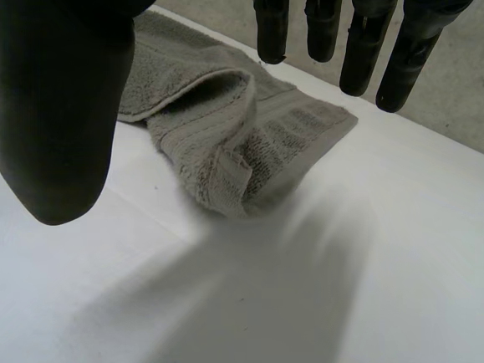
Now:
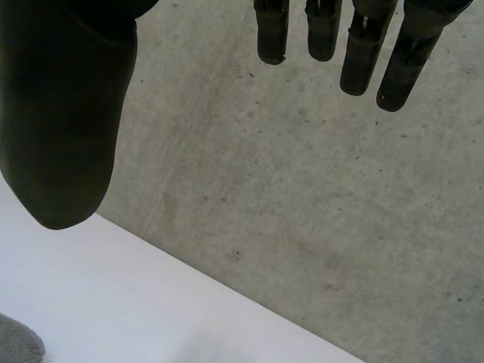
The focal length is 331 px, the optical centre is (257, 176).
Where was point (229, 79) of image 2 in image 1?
out of view
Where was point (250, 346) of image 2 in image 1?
[384, 133]
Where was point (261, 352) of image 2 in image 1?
[397, 139]
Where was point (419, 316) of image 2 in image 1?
out of view
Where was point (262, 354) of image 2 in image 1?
[398, 140]
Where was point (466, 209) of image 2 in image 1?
out of view
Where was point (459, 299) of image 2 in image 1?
out of view
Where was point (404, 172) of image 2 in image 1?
out of view
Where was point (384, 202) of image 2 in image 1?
out of view
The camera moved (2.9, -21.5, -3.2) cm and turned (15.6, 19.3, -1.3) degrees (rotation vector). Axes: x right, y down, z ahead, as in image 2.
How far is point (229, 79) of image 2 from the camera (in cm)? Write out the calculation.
Same point in image 1: out of view, so can't triangulate
Estimated depth ≈ 67.6 cm
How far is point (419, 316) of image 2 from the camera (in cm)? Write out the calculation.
Same point in image 1: out of view, so can't triangulate
Estimated depth ≈ 65.7 cm
